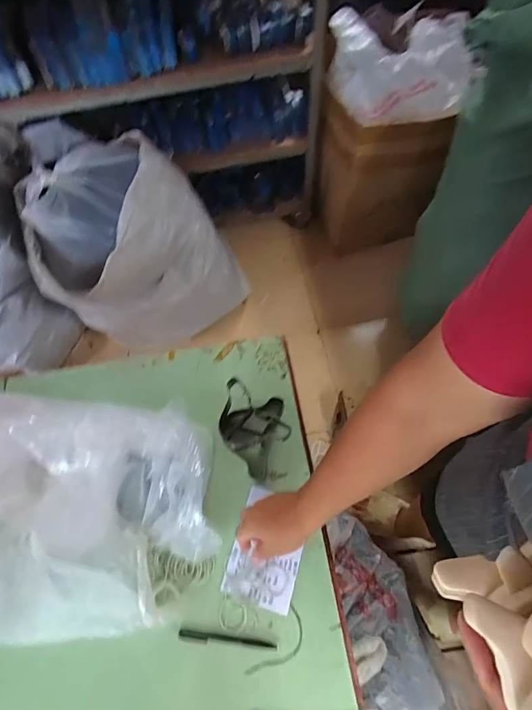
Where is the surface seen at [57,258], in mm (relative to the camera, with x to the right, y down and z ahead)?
(-629, -292, 1189)

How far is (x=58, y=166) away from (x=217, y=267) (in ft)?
1.937

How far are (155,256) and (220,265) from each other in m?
0.357

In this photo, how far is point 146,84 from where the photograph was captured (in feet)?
3.317

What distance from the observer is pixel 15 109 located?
107.8 centimetres

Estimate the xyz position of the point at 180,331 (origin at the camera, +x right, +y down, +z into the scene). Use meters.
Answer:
(-0.332, -0.092, 1.530)

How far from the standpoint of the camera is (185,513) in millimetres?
430

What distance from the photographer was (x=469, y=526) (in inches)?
21.79

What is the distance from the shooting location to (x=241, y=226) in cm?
177.3

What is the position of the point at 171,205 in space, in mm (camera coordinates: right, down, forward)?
(-290, -459, 1213)

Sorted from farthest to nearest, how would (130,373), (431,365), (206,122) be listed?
(206,122), (130,373), (431,365)

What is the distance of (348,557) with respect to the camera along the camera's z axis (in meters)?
0.705

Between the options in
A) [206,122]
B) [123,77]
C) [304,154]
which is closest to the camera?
[123,77]

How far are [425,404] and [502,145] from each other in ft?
2.570

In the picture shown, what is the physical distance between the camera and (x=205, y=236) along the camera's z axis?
142.4 cm

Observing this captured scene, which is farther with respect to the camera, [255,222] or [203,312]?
[255,222]

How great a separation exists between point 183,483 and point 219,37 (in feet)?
3.695

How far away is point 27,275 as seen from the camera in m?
1.241

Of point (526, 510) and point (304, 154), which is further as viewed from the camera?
point (304, 154)

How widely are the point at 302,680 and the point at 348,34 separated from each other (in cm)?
136.1

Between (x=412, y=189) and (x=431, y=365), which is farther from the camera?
(x=412, y=189)

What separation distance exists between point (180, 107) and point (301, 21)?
1.533ft

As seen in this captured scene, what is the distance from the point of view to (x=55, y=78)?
1.009 m
